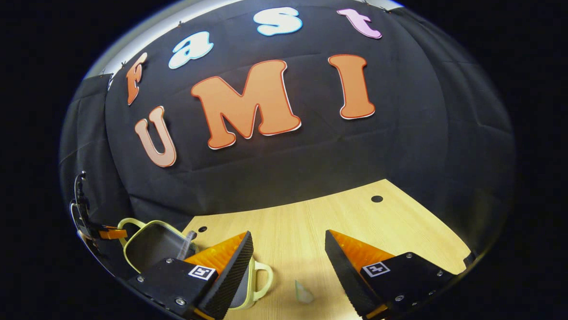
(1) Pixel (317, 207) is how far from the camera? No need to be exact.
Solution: 63 centimeters
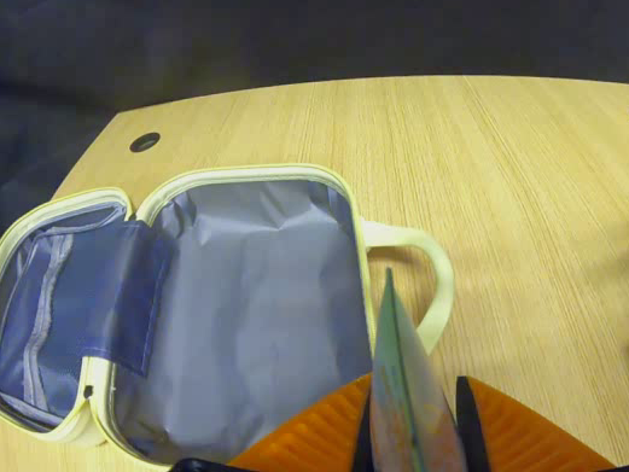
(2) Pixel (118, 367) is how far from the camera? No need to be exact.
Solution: 28 centimeters
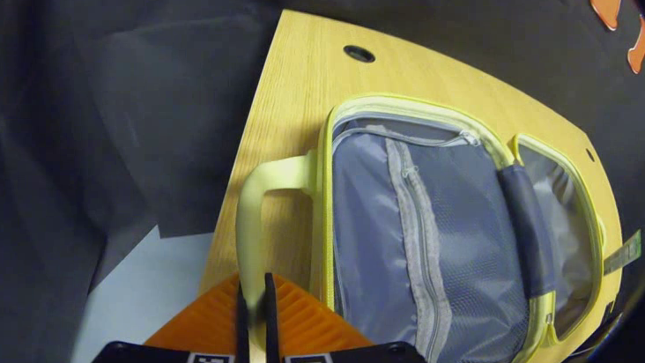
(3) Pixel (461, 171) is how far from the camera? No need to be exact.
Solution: 26 centimeters
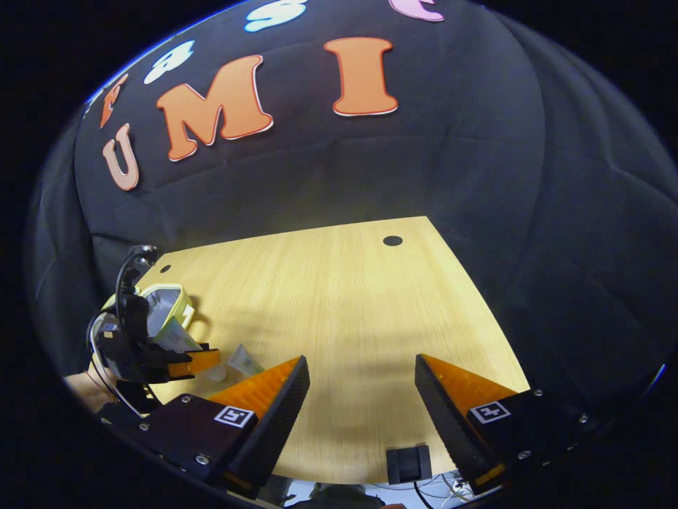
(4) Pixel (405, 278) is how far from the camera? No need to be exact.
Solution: 47 centimeters
